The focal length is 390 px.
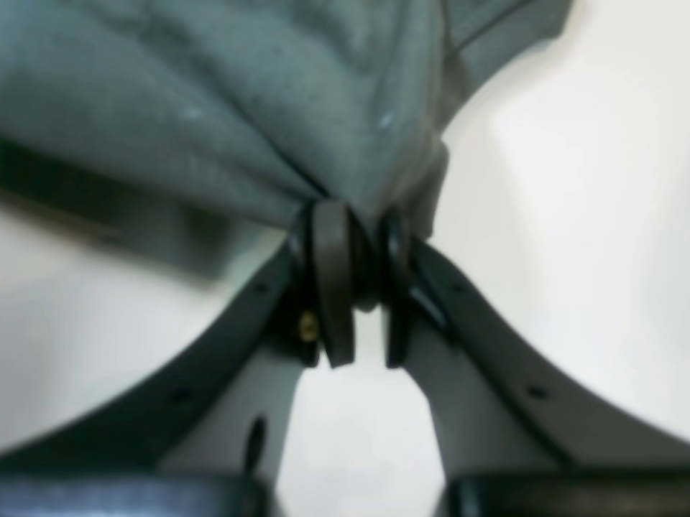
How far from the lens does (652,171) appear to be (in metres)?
0.178

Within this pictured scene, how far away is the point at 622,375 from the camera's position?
7.21 inches

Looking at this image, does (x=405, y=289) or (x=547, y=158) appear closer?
(x=405, y=289)

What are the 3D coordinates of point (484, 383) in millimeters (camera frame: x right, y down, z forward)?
(22, 20, 60)

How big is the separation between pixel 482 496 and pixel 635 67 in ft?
0.709

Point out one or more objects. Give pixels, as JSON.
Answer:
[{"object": "t-shirt", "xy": [205, 108]}]

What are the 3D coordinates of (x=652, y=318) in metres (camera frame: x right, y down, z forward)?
(0.148, 0.029, 0.181)

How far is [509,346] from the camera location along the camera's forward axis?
0.215 feet

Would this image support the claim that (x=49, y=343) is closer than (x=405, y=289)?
No

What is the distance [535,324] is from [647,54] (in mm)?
137

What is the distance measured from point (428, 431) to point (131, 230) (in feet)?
0.568

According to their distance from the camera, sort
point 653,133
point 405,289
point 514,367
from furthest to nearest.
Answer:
point 653,133
point 405,289
point 514,367

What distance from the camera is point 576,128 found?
180mm

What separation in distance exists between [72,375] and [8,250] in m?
0.071

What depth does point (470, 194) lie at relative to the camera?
186mm

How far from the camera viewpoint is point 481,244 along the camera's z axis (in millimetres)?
187

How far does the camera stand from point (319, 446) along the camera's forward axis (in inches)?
7.74

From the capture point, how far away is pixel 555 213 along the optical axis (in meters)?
0.183
